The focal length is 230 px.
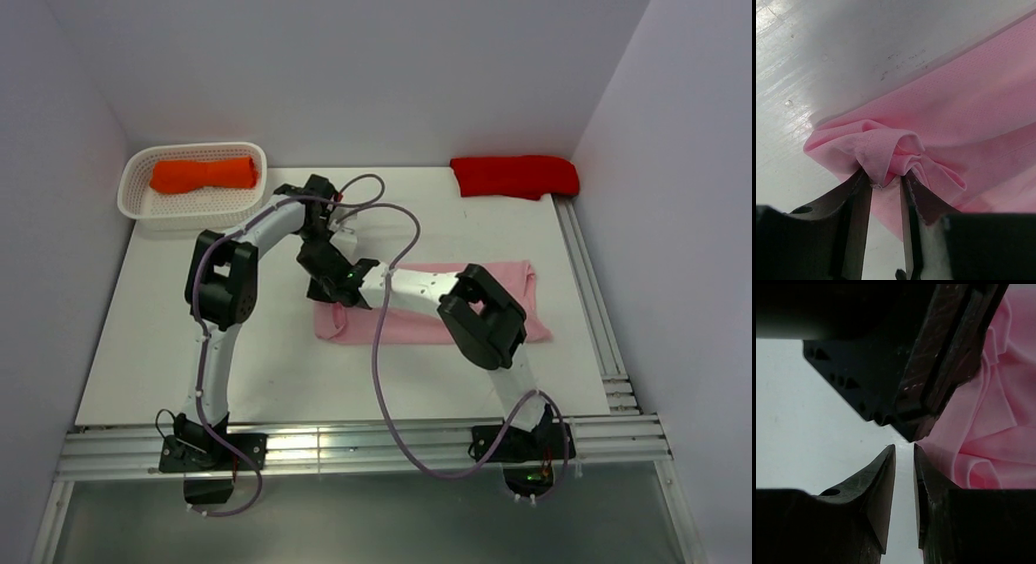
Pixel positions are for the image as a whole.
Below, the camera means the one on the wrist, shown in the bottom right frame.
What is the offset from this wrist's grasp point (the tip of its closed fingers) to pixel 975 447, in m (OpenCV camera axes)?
(0.051, -0.001, 0.010)

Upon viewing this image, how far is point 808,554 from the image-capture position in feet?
0.123

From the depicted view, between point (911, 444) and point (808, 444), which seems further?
point (808, 444)

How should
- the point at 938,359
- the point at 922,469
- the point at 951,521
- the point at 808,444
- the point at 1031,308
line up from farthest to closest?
the point at 808,444, the point at 1031,308, the point at 922,469, the point at 938,359, the point at 951,521

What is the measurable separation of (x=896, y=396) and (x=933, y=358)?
0.015 meters

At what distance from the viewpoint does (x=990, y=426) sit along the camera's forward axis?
153mm

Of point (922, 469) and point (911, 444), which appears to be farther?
point (911, 444)

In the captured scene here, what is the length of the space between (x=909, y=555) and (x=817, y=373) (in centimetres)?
19.5

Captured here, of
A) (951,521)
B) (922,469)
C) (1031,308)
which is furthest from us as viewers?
(1031,308)

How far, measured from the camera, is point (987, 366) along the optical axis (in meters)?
0.147

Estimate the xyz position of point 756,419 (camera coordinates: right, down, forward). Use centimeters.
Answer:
(-16.7, -0.6, 28.6)

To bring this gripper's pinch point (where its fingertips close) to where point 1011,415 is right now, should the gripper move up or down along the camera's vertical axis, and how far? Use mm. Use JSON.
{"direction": "up", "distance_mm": 24}

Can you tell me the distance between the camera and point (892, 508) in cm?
21.7

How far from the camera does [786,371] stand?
0.803ft

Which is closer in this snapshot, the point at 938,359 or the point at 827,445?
the point at 938,359

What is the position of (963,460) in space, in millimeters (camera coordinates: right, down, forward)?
(48, 26, 160)

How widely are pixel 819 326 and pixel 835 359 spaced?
21 mm

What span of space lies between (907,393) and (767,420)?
26.4cm

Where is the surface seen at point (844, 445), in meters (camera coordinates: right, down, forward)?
(-0.050, 0.021, 0.228)

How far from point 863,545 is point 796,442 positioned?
0.720 feet

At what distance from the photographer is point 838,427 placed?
0.746 feet

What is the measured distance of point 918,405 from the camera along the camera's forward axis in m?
0.068

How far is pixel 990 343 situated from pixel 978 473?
89 millimetres

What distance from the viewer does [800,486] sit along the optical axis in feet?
0.902

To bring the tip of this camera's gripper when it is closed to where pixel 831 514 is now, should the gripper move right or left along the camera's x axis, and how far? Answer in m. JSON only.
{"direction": "left", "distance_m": 0.018}

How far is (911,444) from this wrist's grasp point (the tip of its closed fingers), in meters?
0.044

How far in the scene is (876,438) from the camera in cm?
20.8
